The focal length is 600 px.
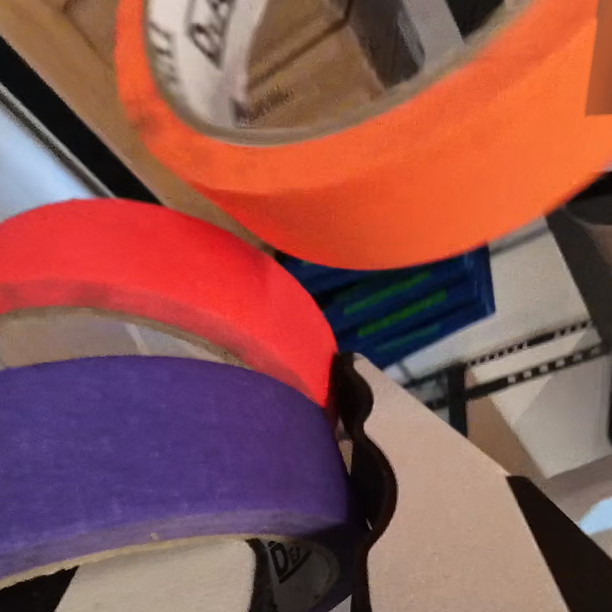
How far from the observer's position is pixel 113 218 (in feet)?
0.364

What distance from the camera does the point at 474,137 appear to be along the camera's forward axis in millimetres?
78

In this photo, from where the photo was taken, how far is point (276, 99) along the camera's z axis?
0.940 metres

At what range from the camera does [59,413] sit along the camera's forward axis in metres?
0.077

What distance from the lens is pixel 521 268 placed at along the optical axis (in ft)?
5.564

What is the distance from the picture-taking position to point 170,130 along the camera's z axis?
0.334ft

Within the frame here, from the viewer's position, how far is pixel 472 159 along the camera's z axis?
3.19 inches

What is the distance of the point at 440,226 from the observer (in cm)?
9.2

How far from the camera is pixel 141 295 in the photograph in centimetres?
9.8
